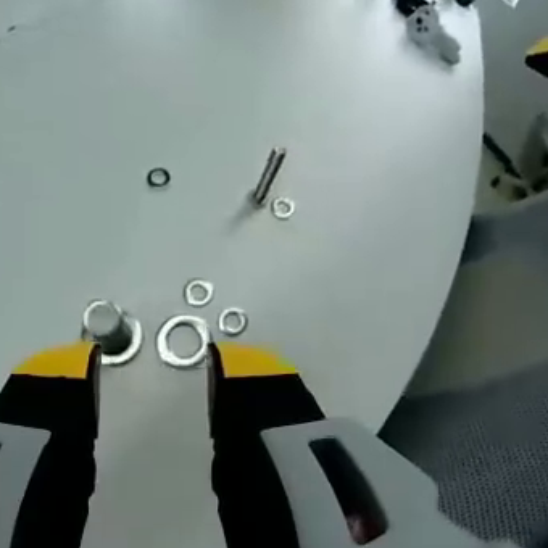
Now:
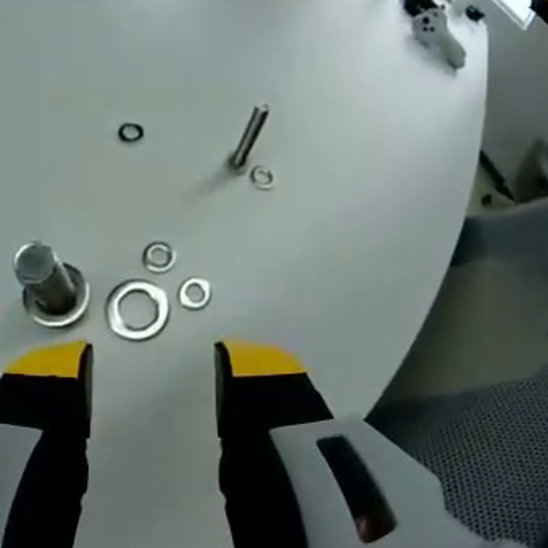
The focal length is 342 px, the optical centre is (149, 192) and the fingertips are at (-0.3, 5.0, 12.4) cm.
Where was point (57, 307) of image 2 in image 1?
[116, 348]
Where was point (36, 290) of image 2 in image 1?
[103, 339]
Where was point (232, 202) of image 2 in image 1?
[258, 234]
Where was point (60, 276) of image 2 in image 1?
[123, 325]
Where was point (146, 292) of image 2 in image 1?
[190, 324]
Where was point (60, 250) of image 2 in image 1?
[116, 300]
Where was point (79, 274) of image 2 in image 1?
[132, 316]
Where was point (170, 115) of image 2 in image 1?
[190, 156]
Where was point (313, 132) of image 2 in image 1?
[323, 157]
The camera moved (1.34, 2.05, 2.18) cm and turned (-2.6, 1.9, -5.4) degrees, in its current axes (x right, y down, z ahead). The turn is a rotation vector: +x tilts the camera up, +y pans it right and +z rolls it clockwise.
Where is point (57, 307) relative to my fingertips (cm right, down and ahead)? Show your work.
Same point in image 1: (116, 348)
Lens distortion: large, but it mostly cancels out here
Corrected for the turn = (116, 348) rotated by (2.6, -1.9, 5.4) degrees = (92, 326)
Parallax in x = 92 - 57 = 35 px
Pixels from centre = 92 - 149 = -57 px
Depth = (focal length × move right - pixels from centre × move ahead) / parallax = (342 × 1.34 - (-57) × 2.18) / 35 = (458.28 - (-124.26)) / 35 = 582.54 / 35 = 16.6 cm
Right of the camera ≈ -4.8 cm
Down from the camera ≈ 6.0 cm
From the fingertips = (right, down, depth) - fingertips = (-4.8, 6.0, 16.6) - (-0.3, 5.0, 12.4) = (-4.5, 1.0, 4.2) cm
Between the fingers? no
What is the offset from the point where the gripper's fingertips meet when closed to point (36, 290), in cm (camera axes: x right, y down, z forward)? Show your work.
Same point in image 1: (103, 339)
Lens distortion: too large to triangulate
Estimated depth ≈ 13.1 cm
Right of the camera ≈ -4.7 cm
Down from the camera ≈ 4.0 cm
From the fingertips = (right, down, depth) - fingertips = (-4.7, 4.0, 13.1) - (-0.3, 5.0, 12.4) = (-4.4, -1.0, 0.7) cm
Between the fingers? maybe
